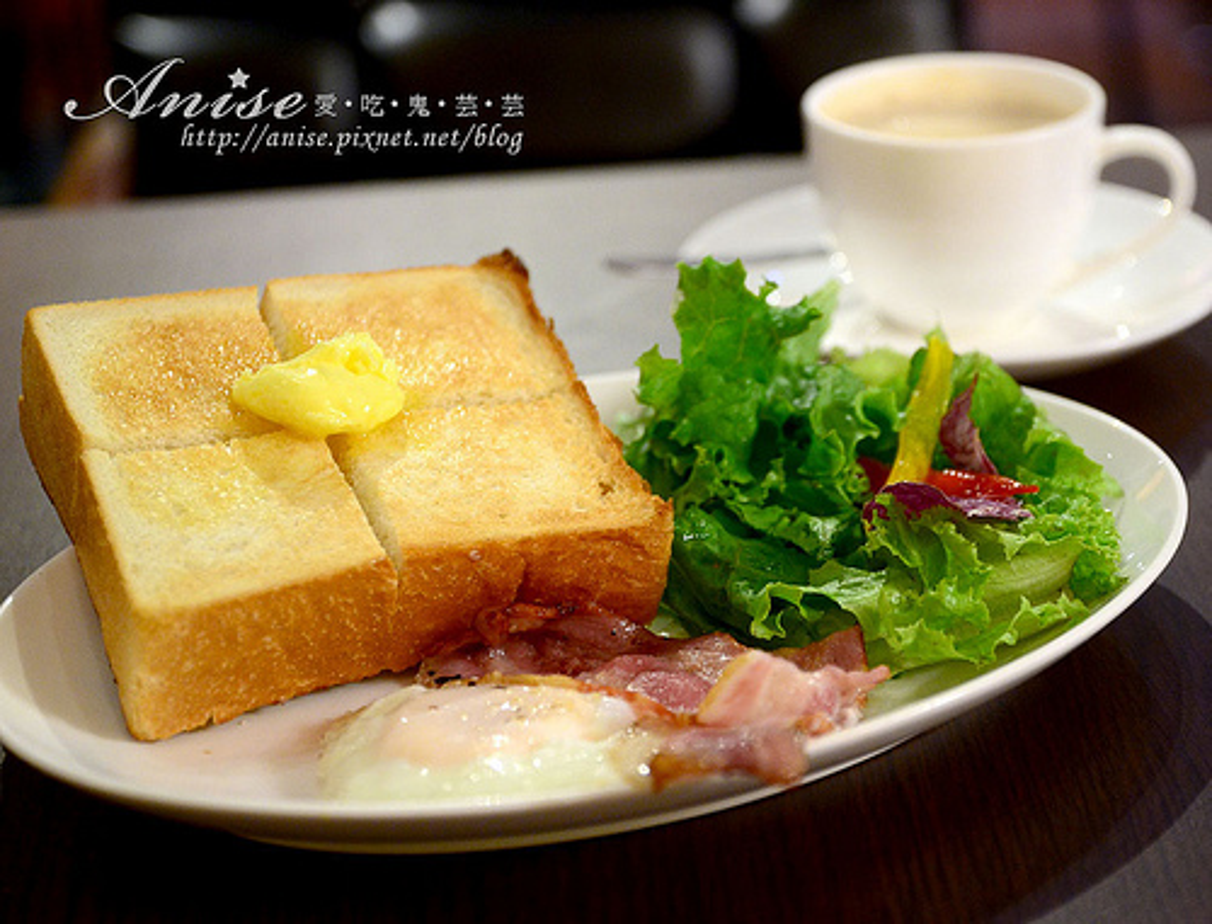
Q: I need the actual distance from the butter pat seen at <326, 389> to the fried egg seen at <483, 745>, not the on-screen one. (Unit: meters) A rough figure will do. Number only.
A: 0.10
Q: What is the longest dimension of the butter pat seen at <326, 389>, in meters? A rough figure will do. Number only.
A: 0.04
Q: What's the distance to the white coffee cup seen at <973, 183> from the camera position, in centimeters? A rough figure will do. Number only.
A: 56
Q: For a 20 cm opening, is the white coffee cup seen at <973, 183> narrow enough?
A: Yes
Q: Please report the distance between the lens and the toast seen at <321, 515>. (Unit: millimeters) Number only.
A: 429
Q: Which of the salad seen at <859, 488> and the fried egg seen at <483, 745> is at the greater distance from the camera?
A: salad
